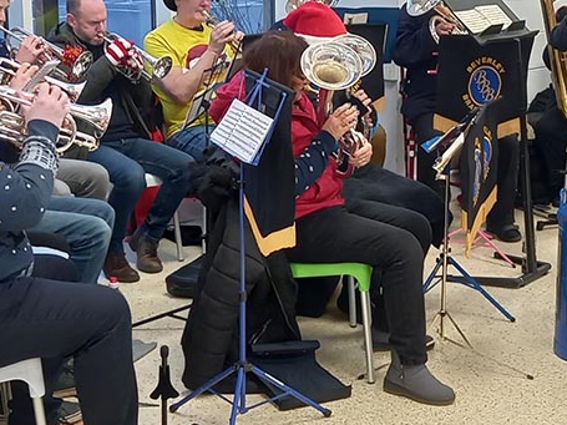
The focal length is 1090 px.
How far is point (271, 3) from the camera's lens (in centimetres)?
591

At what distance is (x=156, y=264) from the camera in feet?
14.8

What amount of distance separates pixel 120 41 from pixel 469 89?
1.41 meters

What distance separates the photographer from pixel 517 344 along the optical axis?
366 cm

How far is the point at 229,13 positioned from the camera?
18.7 ft

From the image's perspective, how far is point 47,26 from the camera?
16.4 feet

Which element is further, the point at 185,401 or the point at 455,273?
the point at 455,273

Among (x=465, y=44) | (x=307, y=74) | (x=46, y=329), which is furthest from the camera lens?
(x=465, y=44)

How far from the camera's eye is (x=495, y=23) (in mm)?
3952

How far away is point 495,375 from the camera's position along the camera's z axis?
11.2ft

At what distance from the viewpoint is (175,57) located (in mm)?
4554

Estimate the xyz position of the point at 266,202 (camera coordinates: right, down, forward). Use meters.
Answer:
(-0.05, -0.03, 2.93)

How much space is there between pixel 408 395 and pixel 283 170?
815 mm

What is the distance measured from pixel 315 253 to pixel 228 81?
22.3 inches

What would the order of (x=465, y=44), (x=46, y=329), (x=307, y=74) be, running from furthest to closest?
1. (x=465, y=44)
2. (x=307, y=74)
3. (x=46, y=329)

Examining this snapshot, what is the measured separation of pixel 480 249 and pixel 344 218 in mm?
1721

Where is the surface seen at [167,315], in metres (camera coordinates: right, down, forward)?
(-0.38, 0.34, 3.67)

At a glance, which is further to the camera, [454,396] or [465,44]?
[465,44]

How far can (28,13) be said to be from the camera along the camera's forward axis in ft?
15.8

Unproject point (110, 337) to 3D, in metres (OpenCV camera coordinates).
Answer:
(-0.39, 0.28, 2.49)

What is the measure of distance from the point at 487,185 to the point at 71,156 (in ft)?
5.18

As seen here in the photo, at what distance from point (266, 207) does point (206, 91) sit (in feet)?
4.71

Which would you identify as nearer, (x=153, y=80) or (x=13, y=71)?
(x=13, y=71)
